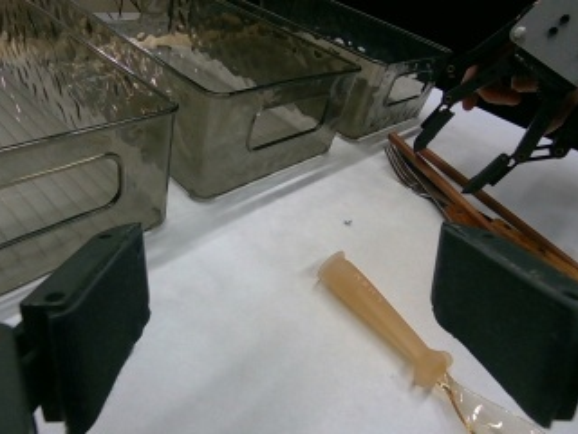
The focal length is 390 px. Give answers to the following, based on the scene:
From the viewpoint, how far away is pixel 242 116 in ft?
0.77

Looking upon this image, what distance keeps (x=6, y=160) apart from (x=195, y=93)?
0.11 metres

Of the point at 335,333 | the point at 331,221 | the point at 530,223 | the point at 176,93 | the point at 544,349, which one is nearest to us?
the point at 544,349

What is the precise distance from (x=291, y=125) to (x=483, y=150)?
253 millimetres

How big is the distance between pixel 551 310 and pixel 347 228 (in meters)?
0.21

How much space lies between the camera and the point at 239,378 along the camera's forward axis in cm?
17.3

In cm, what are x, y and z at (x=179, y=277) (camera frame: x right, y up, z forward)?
(-5.9, -3.3, 20.7)

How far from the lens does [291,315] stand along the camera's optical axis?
20.7 centimetres

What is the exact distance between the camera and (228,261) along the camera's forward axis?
0.740 ft

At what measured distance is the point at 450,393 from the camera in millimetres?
192

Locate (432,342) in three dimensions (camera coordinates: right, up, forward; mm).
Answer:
(77, -68, 218)

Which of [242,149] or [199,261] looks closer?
[199,261]

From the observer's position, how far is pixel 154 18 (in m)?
0.44

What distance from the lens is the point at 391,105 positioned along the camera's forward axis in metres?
0.39

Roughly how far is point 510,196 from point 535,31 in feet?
0.52

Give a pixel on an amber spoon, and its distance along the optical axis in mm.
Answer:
(382, 317), 208 mm

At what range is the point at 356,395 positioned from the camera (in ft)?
0.60

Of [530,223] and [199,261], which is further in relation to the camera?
[530,223]
